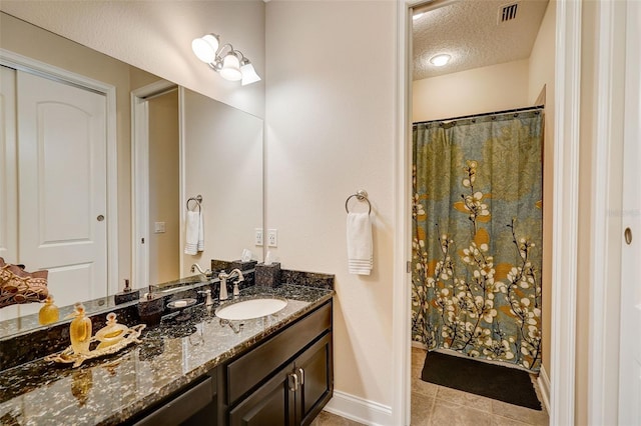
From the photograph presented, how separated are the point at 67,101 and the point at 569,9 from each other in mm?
2053

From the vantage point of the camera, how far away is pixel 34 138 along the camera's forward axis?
0.98 m

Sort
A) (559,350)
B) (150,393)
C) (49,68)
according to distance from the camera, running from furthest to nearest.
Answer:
(559,350), (49,68), (150,393)

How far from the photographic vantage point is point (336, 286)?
1.75 meters

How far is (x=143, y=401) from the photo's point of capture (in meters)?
0.73

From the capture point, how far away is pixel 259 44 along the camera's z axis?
1.93 m

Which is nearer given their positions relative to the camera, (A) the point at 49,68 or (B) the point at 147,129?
(A) the point at 49,68

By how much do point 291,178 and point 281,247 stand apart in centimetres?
46

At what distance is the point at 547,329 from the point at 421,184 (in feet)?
4.68

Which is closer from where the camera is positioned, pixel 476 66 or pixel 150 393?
pixel 150 393

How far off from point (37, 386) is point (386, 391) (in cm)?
152

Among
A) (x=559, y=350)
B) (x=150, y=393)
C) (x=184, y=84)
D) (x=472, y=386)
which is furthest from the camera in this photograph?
(x=472, y=386)

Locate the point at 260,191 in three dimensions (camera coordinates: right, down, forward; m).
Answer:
(-0.40, -0.14, 1.94)

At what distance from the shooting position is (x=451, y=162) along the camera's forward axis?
101 inches

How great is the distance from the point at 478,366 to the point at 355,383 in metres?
1.28

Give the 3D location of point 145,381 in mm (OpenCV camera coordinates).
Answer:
(-486, 470, 806)

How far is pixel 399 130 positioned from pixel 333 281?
3.09 ft

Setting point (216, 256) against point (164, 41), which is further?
point (216, 256)

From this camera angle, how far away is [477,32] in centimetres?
227

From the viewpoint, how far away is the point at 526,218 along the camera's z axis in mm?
2271

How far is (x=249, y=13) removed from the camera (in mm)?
1850

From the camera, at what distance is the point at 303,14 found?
183cm

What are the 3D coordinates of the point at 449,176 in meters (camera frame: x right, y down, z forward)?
(1.14, -0.32, 2.56)
